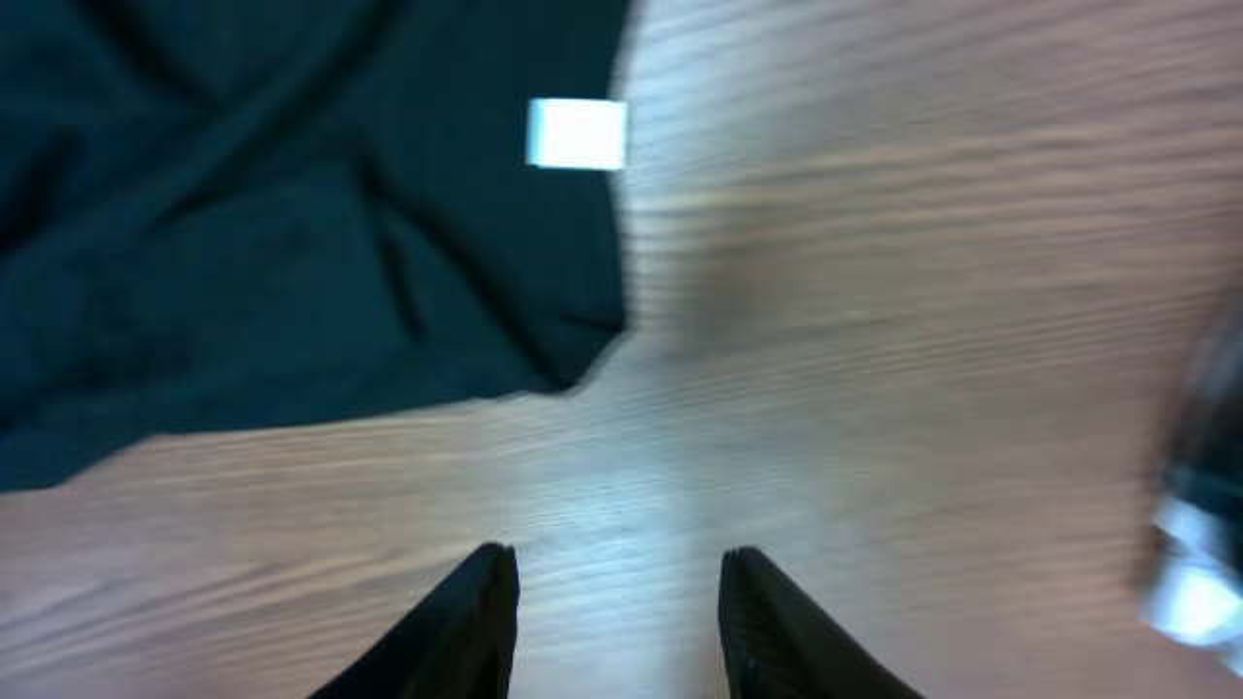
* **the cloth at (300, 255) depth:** 0.292 m.
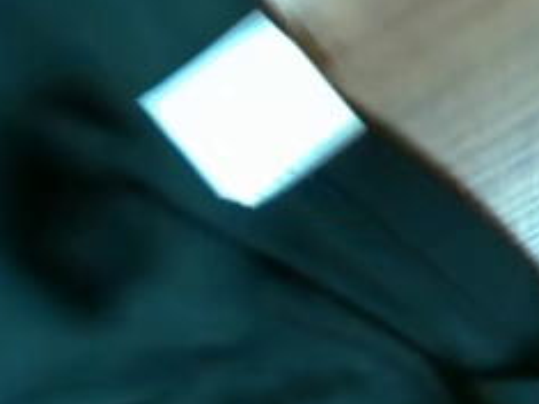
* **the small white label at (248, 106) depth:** 0.150 m.
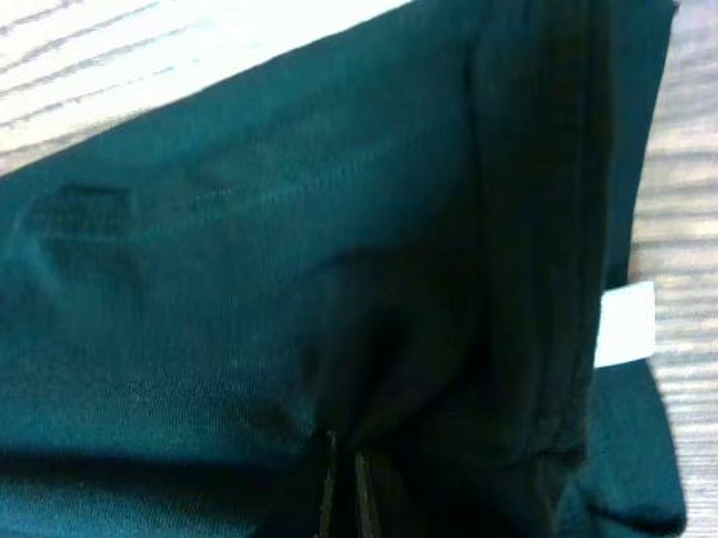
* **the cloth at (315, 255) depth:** 0.168 m.
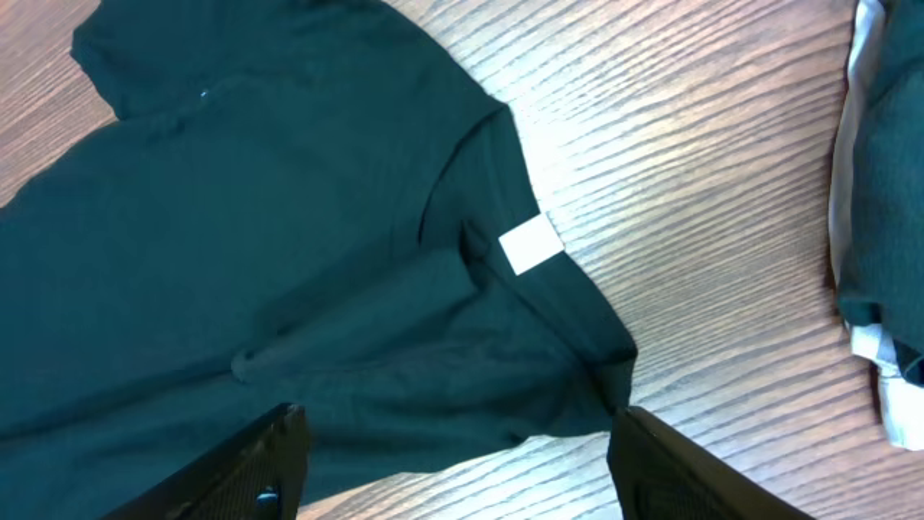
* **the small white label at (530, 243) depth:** 0.303 m.
